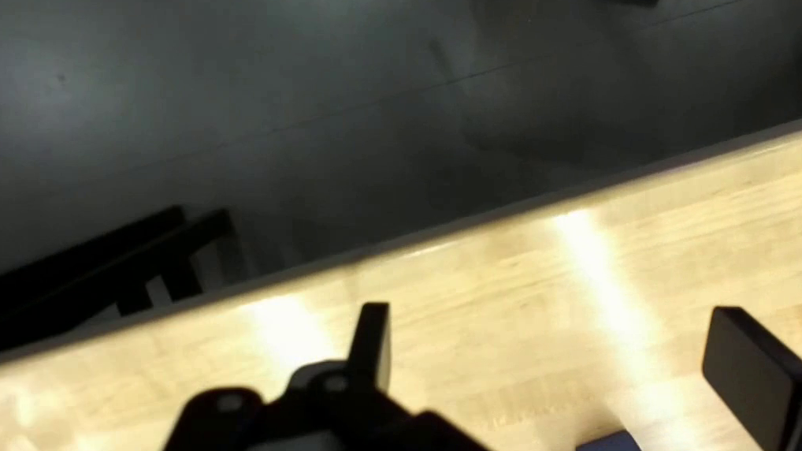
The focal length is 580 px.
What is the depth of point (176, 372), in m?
0.350
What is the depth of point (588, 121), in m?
1.318
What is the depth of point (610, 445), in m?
0.362
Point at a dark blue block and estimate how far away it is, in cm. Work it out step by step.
Location: (610, 447)
Endpoints: (576, 447), (638, 444)
Apparent span = √((638 - 576)² + (447 - 444)²) = 62 px
Physical span ≈ 3.7 cm
Distance from the camera = focal length × physical span / apparent span = 580 × 3.7 / 62 = 34.6 cm
